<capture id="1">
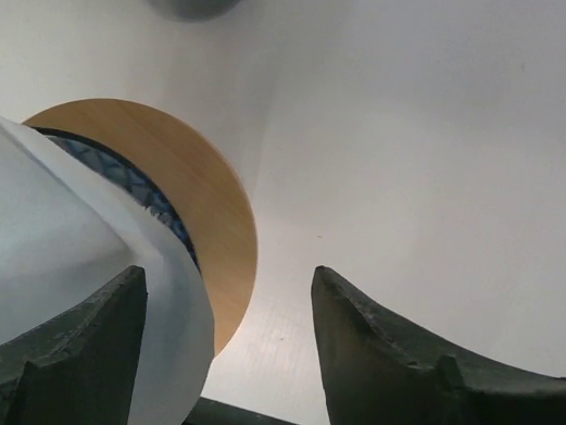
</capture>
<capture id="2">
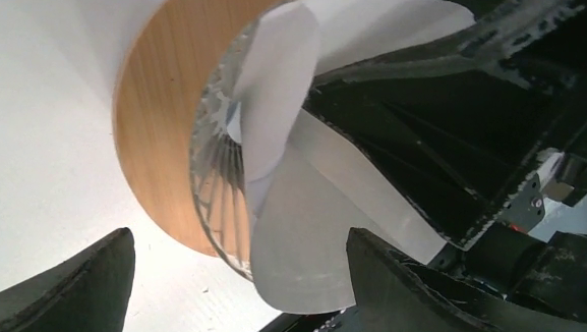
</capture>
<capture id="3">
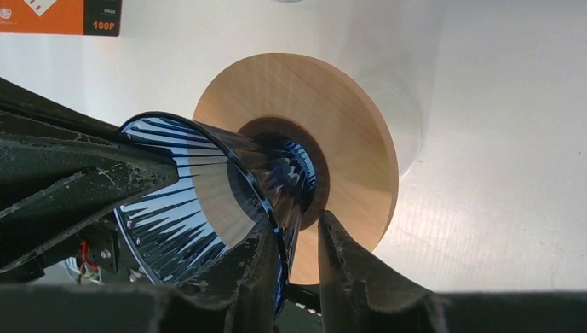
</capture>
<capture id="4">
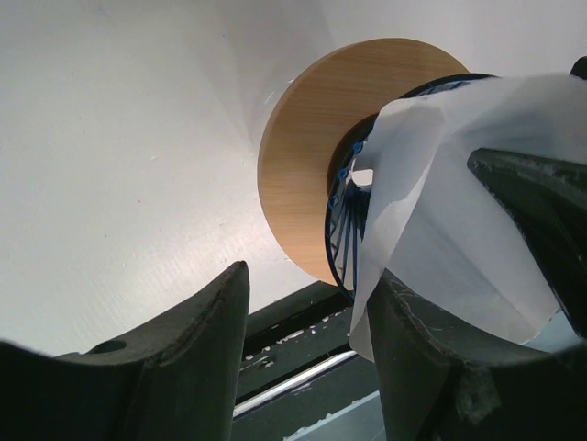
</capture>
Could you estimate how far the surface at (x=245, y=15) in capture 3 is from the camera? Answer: 34.0 centimeters
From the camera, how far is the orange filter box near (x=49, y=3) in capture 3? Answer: 35.3 centimeters
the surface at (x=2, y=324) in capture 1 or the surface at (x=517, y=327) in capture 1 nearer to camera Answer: The surface at (x=2, y=324) in capture 1
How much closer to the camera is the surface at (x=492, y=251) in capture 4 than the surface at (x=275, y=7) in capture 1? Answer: 15.4 centimeters
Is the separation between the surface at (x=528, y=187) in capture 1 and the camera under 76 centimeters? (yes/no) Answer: Yes
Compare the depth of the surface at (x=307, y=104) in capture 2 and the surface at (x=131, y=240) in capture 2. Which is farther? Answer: The surface at (x=307, y=104) in capture 2
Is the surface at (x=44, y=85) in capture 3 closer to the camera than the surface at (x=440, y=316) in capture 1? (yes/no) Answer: No
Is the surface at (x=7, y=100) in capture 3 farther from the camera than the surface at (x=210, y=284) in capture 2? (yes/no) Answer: No
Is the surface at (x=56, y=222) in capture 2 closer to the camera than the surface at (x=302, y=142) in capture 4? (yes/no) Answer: No
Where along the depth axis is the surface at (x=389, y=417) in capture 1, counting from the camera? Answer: 7.8 centimeters
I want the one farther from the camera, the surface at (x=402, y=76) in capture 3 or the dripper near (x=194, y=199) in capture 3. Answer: The surface at (x=402, y=76) in capture 3
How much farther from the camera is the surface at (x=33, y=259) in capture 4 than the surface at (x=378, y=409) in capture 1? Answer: 21.7 centimeters
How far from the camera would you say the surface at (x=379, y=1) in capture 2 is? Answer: 12.4 centimeters
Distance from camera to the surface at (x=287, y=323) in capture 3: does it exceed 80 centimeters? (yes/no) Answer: No
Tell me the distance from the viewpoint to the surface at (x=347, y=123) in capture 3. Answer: 15.7 centimeters
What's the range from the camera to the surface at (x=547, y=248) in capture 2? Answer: 39.5 centimeters
